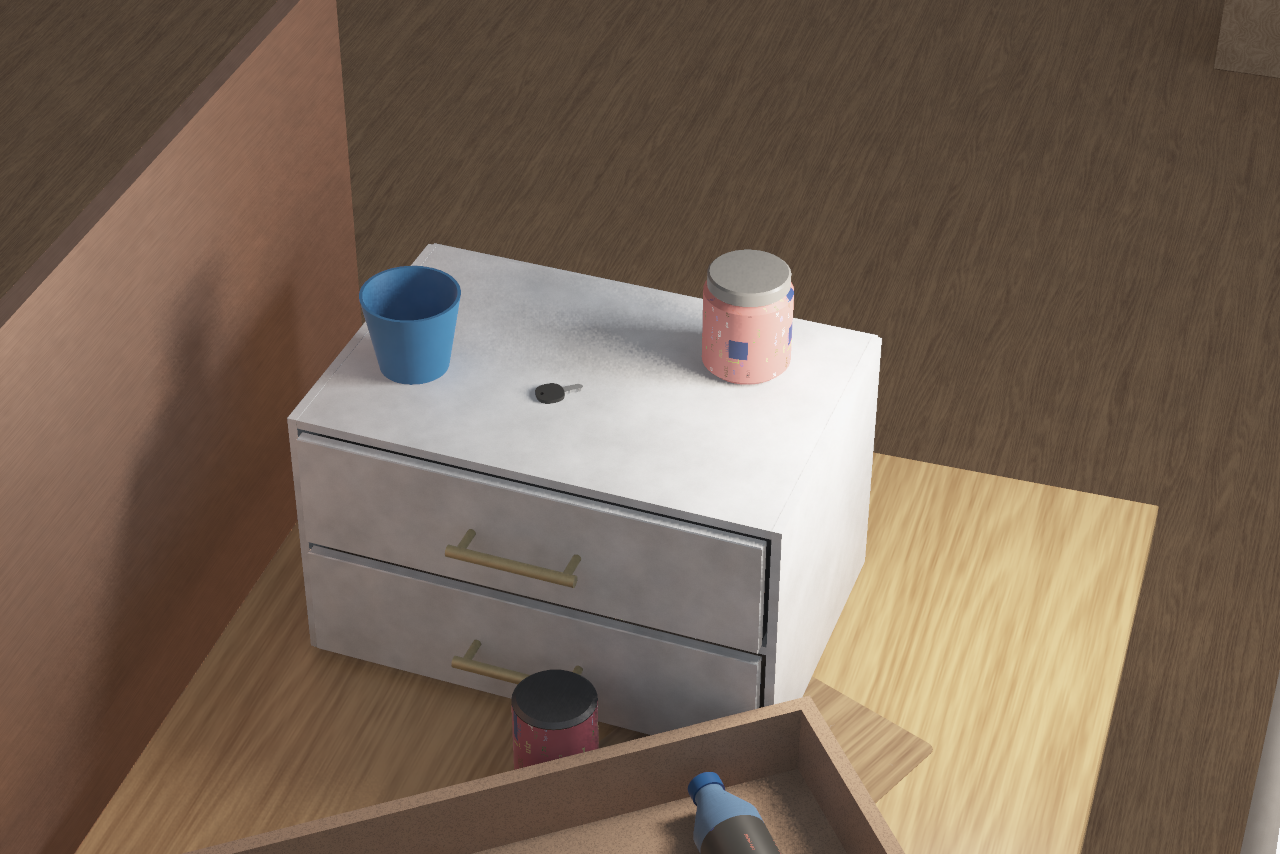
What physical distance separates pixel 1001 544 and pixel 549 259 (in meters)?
1.841

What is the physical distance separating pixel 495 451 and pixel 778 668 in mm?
309

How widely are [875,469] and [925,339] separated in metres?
1.469

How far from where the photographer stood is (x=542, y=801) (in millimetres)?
2093

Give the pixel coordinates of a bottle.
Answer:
[726, 820]

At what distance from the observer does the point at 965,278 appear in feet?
13.505

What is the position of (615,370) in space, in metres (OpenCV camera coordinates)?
(-0.022, -0.051, 2.214)

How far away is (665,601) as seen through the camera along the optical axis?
2104 mm

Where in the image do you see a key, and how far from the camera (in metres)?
[554,392], 2.180 metres

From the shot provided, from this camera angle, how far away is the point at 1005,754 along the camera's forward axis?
2202 millimetres

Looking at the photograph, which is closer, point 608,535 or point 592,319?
point 608,535

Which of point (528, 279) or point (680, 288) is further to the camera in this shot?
point (680, 288)

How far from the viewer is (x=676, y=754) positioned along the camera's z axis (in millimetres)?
2117

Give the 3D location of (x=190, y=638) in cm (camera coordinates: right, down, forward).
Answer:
(-43.6, 20.5, 238.5)

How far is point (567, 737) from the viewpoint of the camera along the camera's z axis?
6.832 feet

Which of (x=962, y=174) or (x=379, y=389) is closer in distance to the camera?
(x=379, y=389)

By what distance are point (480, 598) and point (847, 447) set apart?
0.356 meters

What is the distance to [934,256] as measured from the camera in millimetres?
4170

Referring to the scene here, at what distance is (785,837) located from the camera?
2116mm
